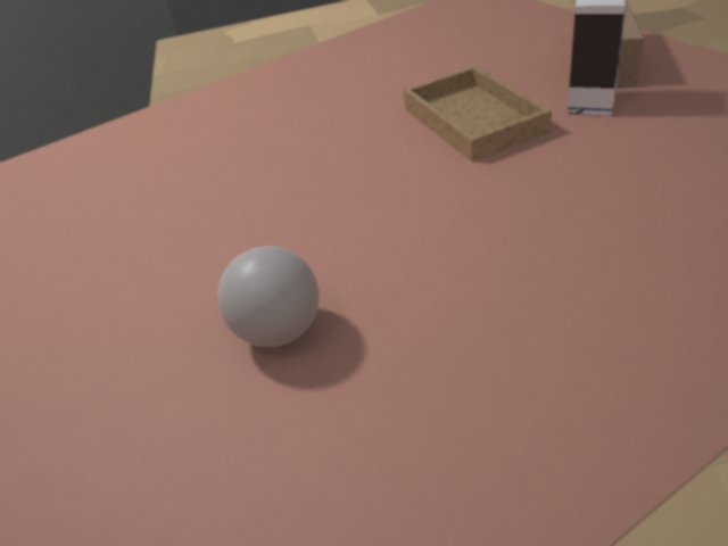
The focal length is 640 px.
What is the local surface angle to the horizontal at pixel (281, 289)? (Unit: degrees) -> 49 deg
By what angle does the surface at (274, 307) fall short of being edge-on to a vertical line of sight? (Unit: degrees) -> 27 deg
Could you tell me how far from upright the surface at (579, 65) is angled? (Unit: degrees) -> 0 deg
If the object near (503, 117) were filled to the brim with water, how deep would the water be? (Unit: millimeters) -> 10mm
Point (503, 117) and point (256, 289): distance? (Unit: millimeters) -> 204mm
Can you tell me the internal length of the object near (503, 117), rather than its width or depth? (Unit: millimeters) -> 71mm
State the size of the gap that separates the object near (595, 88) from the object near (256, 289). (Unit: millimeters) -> 196mm
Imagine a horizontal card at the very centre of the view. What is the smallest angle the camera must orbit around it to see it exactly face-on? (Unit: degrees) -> 50 deg
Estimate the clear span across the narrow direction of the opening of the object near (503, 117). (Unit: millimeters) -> 44mm
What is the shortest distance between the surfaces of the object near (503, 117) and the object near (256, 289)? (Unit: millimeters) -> 128mm
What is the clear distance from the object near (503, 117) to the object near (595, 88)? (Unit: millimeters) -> 19mm
